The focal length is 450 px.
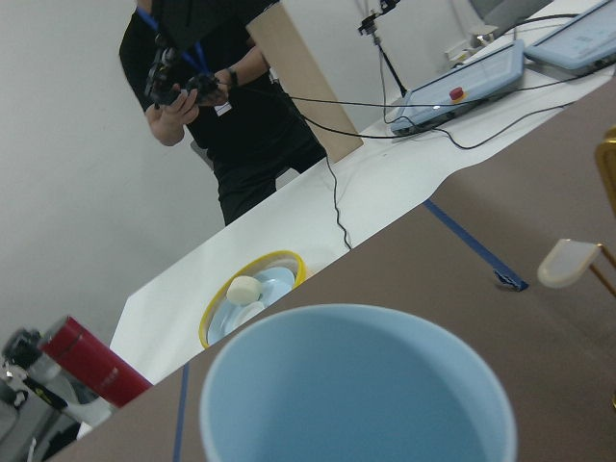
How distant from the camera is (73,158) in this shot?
2.254 metres

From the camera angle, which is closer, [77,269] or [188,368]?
[188,368]

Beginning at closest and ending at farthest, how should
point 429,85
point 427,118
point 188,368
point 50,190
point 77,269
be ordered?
point 188,368, point 427,118, point 429,85, point 50,190, point 77,269

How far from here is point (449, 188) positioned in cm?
57.1

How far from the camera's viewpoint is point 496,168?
0.551 meters

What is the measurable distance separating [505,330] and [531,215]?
14.5 cm

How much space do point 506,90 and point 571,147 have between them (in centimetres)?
47.1

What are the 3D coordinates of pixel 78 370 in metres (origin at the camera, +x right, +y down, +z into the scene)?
(-0.356, 0.213, 0.691)

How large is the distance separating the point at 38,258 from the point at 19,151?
587 mm

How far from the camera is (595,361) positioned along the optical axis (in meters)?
0.310

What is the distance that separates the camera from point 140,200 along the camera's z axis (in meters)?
2.412

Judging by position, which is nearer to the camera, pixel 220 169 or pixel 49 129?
pixel 220 169

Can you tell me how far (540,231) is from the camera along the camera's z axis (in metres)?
0.432

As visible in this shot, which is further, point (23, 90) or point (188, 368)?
point (23, 90)

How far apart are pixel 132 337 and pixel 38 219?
1616 millimetres

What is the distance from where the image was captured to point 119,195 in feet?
7.806

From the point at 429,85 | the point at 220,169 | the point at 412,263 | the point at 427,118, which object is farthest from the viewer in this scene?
the point at 220,169

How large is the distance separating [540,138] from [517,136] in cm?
25.4

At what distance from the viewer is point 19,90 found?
81.96 inches

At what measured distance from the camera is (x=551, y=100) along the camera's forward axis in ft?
2.639

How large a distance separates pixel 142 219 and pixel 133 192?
0.162 metres

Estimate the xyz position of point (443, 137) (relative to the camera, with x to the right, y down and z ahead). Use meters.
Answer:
(0.283, -0.201, 0.936)

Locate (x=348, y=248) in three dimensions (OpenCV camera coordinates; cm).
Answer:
(7.5, 2.9, 81.9)
